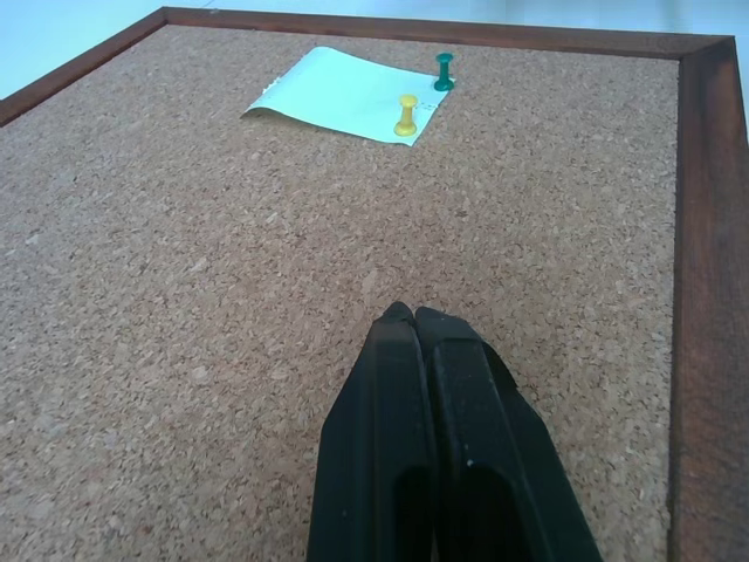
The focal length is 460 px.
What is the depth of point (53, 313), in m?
0.122
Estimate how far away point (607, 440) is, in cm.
8.8
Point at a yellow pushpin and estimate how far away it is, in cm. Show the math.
Position in the image: (406, 128)
Edge pixels: (405, 135), (406, 95)
Span in pixels = sqrt((406 - 405)^2 + (135 - 95)^2) = 40 px
Real span: about 1.3 cm
Depth = focal length * real span / span in pixels = 460 * 1.3 / 40 = 14.9 cm
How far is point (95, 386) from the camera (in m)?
0.106
